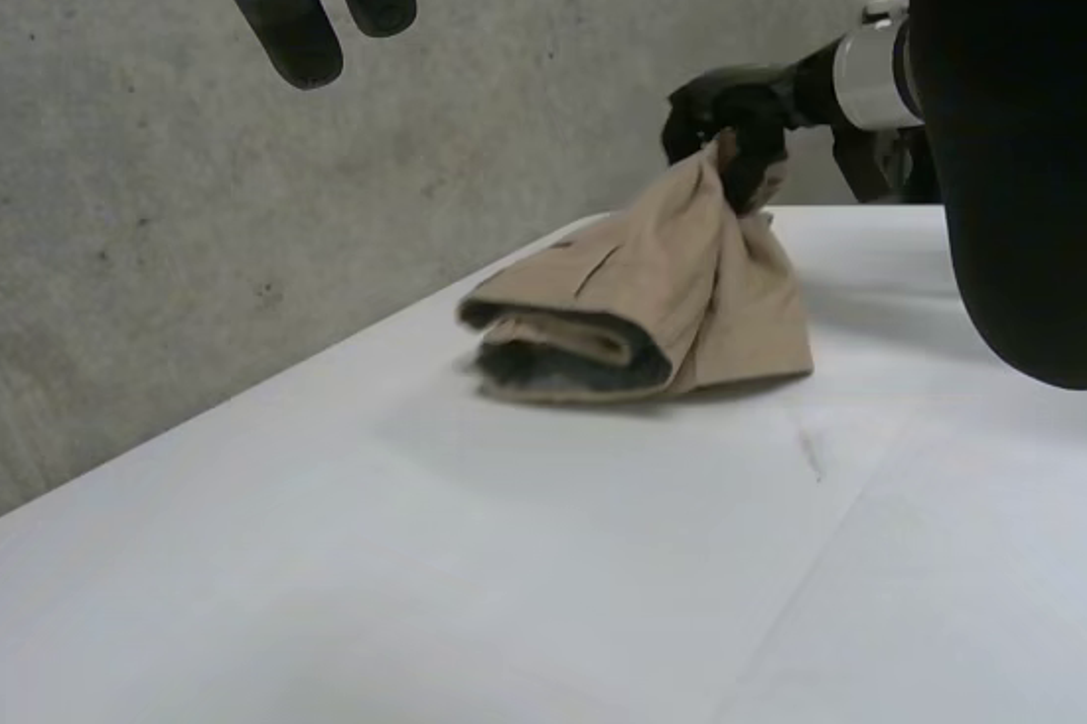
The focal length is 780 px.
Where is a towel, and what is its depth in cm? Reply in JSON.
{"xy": [669, 298], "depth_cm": 47.6}
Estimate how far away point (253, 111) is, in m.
0.684
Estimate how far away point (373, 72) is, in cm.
77.4
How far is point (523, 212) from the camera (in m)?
0.938
